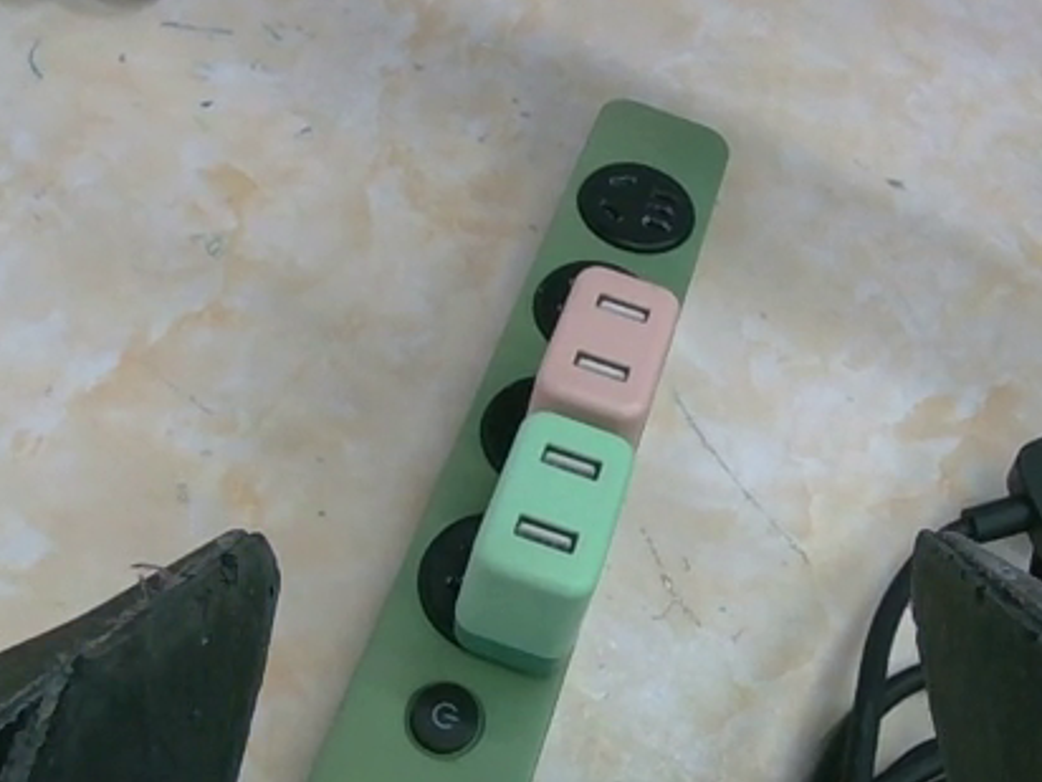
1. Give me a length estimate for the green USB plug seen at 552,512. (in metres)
~0.056 m
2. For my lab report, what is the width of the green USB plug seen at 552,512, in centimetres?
~2.5 cm
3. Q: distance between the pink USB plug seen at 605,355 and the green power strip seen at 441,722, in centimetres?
~8.9 cm
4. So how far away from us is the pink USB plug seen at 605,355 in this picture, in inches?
~9.6 in
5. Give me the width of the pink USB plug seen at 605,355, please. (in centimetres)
~2.5 cm
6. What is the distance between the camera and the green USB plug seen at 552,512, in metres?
~0.220 m
